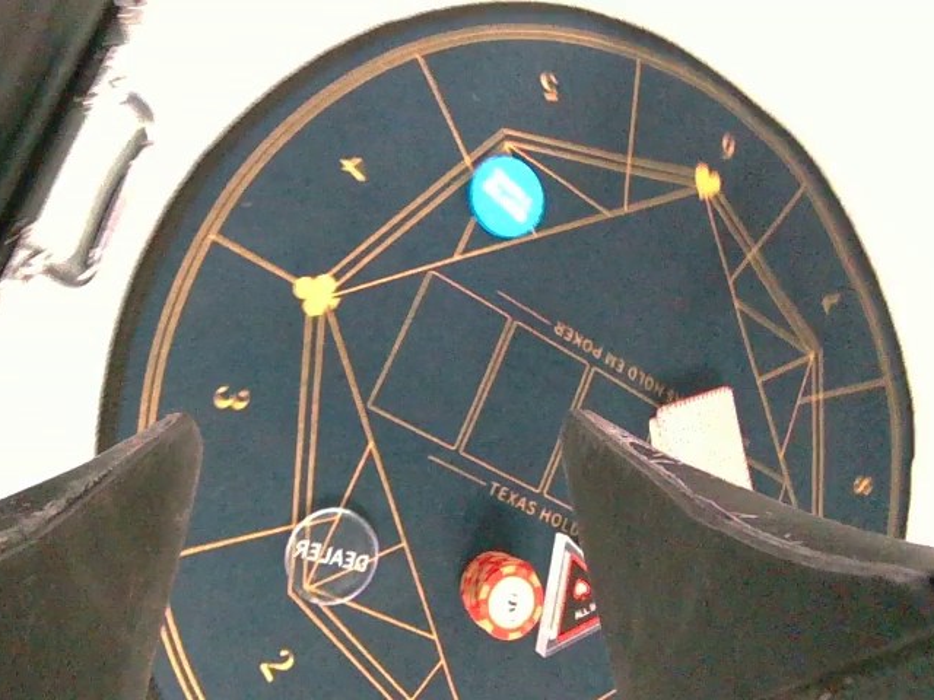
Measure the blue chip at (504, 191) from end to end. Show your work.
Real size: about 5.1 cm
Edges: (492, 156), (519, 236)
Apparent size = sqrt((519 - 492)^2 + (236 - 156)^2) = 84 px
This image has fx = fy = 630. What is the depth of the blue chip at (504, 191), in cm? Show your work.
Depth = focal length * real size / apparent size = 630 * 5.1 / 84 = 38.2 cm
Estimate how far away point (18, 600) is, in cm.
7.6
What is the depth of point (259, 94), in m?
0.34
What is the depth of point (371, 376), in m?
0.35
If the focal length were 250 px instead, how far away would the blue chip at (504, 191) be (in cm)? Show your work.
Depth = focal length * real size / apparent size = 250 * 5.1 / 84 = 15.2 cm
